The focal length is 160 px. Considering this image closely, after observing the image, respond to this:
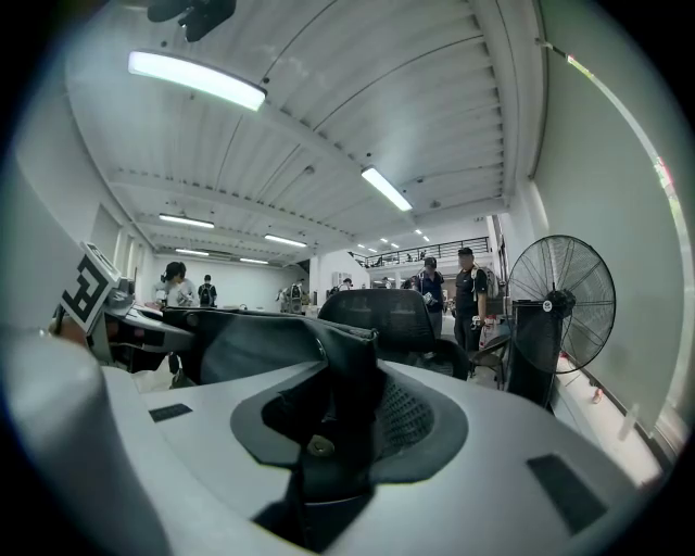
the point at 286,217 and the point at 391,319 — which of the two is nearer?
the point at 391,319

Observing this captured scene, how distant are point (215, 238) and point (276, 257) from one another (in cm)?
216.4

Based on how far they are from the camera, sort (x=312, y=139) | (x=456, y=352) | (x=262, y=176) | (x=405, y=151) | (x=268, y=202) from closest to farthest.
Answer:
(x=456, y=352) → (x=312, y=139) → (x=405, y=151) → (x=262, y=176) → (x=268, y=202)

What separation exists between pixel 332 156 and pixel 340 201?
1310 mm

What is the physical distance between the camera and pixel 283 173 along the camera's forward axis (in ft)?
7.04

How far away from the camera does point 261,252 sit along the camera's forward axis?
5500mm

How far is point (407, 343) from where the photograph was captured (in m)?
0.42

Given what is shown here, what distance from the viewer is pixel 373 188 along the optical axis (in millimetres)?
2594

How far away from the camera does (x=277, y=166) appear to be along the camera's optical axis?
198.9 cm

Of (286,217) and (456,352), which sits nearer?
(456,352)

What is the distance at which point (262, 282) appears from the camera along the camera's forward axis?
5.87 m

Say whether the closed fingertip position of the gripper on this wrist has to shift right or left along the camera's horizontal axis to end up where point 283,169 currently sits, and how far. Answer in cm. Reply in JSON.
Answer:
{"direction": "left", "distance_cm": 99.1}

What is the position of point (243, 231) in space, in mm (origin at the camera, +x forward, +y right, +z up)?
(4196, -3128, 1412)

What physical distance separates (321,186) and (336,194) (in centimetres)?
35.6

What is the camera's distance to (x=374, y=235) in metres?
4.37

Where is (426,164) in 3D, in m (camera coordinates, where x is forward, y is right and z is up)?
(1.960, 1.070, 1.662)

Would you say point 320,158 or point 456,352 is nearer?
point 456,352

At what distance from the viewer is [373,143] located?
1.69 m

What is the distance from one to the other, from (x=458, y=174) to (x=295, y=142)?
2.39m

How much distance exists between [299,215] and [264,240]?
1959mm

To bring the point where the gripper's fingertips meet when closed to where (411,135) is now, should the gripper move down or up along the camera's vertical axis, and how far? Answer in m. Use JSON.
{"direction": "up", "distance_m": 1.768}

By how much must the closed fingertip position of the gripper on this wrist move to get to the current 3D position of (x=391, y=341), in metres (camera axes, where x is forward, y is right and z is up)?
(0.334, 0.119, -0.119)

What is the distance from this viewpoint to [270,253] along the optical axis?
5.55 m

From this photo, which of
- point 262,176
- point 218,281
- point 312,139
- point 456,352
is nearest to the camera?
point 456,352

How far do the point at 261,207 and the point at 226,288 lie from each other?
3.82 metres

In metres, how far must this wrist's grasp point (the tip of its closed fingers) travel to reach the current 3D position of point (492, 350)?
1.98

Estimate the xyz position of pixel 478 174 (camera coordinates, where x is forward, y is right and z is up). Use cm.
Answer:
(194.2, 199.3, 167.0)
